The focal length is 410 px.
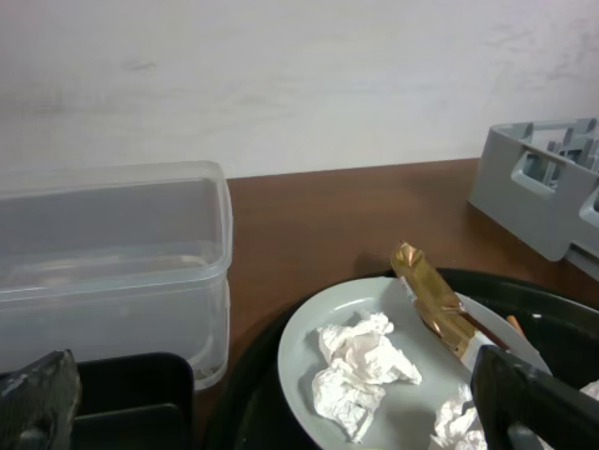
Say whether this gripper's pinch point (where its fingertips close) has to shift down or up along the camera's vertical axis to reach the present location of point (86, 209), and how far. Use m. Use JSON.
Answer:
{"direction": "up", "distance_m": 0.050}

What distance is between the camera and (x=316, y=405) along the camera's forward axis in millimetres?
265

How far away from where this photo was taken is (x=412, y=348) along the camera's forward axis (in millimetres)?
324

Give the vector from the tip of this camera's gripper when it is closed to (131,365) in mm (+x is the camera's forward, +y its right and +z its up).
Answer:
(161, -103, -57)

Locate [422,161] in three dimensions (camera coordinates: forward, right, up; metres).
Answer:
(0.692, 0.206, 0.106)

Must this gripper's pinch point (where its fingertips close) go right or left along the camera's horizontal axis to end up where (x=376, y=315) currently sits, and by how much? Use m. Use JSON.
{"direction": "right", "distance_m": 0.065}

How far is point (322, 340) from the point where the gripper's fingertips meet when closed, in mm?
216

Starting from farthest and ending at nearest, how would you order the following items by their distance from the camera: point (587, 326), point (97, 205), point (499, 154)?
point (499, 154)
point (97, 205)
point (587, 326)

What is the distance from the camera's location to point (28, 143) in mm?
525

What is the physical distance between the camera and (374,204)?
1.827 ft

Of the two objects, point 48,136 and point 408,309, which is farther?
point 48,136

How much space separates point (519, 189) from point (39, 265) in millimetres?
535

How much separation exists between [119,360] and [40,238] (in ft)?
0.74

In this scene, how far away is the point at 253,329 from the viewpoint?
1.129 ft

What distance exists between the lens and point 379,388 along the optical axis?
0.28 m

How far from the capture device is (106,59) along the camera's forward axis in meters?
0.50

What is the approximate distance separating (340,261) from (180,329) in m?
0.22

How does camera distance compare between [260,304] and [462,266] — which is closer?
[260,304]

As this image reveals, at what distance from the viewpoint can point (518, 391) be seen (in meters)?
0.08

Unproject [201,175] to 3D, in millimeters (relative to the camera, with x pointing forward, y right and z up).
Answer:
(388, -95, 48)

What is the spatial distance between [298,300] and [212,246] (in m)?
0.11

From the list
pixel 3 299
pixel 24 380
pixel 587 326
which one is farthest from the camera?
pixel 587 326

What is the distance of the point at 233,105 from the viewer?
57.2 centimetres

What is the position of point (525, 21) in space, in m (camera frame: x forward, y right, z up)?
(0.622, 0.340, 0.305)

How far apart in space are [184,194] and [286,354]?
0.630 feet
